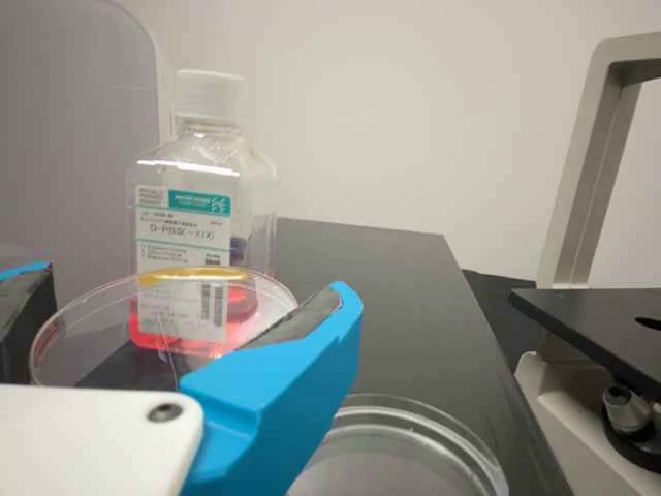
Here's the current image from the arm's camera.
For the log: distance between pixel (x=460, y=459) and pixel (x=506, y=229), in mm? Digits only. 902
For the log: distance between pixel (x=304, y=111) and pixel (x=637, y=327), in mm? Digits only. 839
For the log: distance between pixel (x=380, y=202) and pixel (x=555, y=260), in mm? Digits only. 650
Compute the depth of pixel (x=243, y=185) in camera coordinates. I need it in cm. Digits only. 25.1
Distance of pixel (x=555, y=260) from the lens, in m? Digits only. 0.422
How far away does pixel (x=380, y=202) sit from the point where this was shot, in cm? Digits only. 105.4
